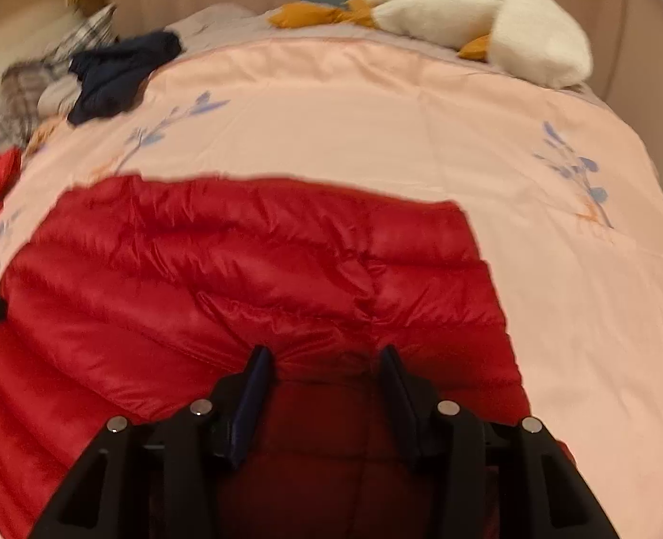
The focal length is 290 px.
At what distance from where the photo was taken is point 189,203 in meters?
0.141

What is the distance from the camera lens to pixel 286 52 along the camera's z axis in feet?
1.241

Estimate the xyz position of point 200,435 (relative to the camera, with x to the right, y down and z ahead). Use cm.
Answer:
(-3.4, 4.3, 6.2)

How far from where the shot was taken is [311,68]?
0.386 m

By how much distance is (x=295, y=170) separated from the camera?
254 mm

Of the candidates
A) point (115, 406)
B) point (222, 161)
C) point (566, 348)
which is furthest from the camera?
point (222, 161)

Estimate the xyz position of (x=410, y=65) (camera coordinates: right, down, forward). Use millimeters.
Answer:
(122, -313, 358)

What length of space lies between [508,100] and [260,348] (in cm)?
49.2

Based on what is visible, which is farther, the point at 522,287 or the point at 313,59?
the point at 313,59

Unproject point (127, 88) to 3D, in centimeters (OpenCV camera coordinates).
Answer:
(-40.3, -36.8, 39.4)

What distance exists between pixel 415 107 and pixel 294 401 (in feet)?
1.218

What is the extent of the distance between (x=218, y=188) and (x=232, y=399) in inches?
4.37

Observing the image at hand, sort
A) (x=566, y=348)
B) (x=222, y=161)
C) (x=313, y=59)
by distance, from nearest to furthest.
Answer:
(x=566, y=348) < (x=222, y=161) < (x=313, y=59)

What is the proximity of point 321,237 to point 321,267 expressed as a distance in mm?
16

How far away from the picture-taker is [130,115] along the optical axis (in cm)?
41.6

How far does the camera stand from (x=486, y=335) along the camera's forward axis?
120 millimetres

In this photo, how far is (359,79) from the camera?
376 millimetres

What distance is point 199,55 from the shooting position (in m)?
0.405

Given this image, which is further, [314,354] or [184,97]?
[184,97]

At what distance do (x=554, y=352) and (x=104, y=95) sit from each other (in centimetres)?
76.4

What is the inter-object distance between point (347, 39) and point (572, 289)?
0.458m

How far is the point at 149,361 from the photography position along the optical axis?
107 millimetres

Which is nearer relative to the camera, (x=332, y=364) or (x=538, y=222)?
(x=332, y=364)
